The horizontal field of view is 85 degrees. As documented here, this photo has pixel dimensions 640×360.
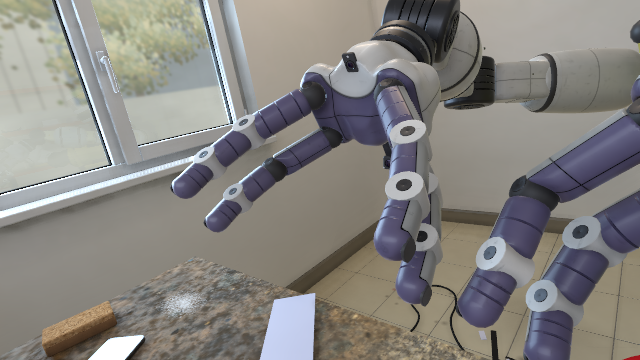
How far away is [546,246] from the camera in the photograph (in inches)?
80.08

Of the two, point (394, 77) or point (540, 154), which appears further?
point (540, 154)

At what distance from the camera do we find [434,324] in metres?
1.593

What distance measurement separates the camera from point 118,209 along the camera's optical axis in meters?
1.324

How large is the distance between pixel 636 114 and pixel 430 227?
13.9 centimetres

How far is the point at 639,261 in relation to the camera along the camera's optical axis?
5.720 feet

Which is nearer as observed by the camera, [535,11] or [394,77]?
[394,77]

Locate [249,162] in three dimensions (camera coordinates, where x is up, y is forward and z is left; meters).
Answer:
(0.088, 1.758, 0.353)

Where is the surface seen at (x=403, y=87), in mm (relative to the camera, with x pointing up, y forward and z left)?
(83, 315, -75)

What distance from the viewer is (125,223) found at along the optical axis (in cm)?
134.3

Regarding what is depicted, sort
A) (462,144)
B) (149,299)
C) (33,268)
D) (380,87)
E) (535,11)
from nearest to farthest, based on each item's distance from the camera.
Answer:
1. (380,87)
2. (149,299)
3. (33,268)
4. (535,11)
5. (462,144)

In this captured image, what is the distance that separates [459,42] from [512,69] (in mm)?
398

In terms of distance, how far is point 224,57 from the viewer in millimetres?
1709

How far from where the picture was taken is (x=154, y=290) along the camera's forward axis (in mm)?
770

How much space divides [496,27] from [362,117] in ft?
6.844

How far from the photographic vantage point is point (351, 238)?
2394mm

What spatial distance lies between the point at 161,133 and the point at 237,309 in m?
2.917

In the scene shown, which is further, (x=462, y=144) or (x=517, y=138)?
(x=462, y=144)

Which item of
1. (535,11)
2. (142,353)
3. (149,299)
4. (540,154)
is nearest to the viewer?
(142,353)

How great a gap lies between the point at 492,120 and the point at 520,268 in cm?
223.6

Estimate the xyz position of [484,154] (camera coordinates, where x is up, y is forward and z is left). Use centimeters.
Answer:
(16.7, 230.0, -107.8)

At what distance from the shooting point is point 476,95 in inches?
32.53

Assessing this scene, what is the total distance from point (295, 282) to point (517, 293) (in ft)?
3.719
